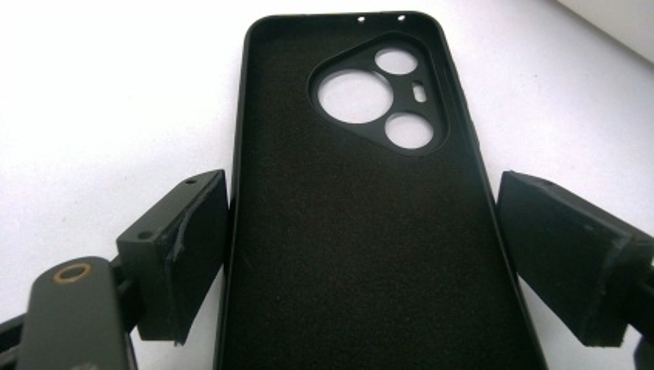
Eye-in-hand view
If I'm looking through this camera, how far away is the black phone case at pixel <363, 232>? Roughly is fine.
roughly 9 centimeters
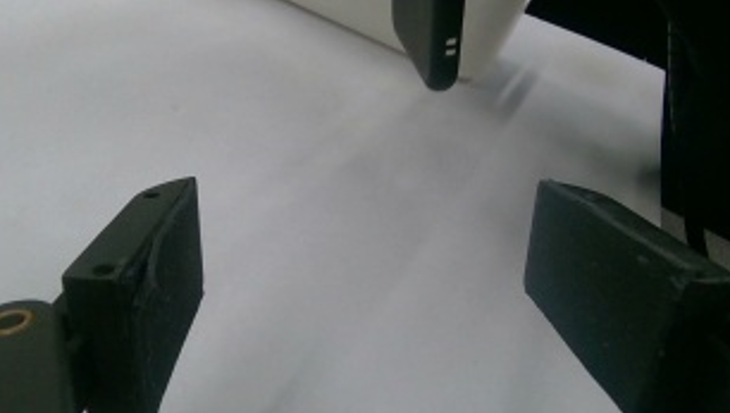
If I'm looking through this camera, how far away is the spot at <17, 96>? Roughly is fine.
roughly 23 centimeters
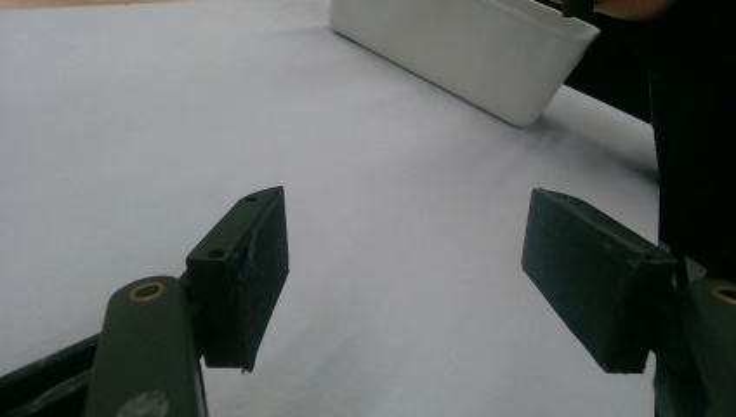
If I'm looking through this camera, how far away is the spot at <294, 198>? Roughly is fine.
roughly 22 centimeters
